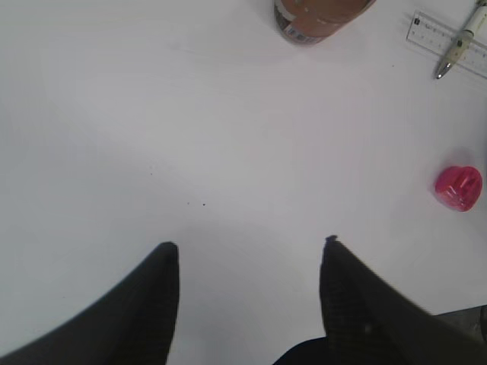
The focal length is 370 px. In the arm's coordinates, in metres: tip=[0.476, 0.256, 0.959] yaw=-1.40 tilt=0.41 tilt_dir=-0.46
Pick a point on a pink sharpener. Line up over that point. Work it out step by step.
Pink sharpener: at (458, 188)
Where the gripper would land: (189, 198)
Error right in the picture ≈ 0.243 m
Error up in the picture ≈ 0.008 m
Picture right, in the arm's axes = (cos(yaw), sin(yaw)) = (cos(-1.40), sin(-1.40)) = (0.170, -0.985)
Picture up, in the arm's axes = (-sin(yaw), cos(yaw)) = (0.985, 0.170)
Move = error right · picture right + error up · picture up = 0.243 · (0.170, -0.985) + 0.008 · (0.985, 0.170) = (0.049, -0.238) m
Target = tip + move = (0.476, 0.256) + (0.049, -0.238) = (0.525, 0.018) m
Length of the move = √(0.049² + (-0.238)²) = 0.243 m
Lined up already (within 0.02 m)? 0.243 ≥ 0.02, so no
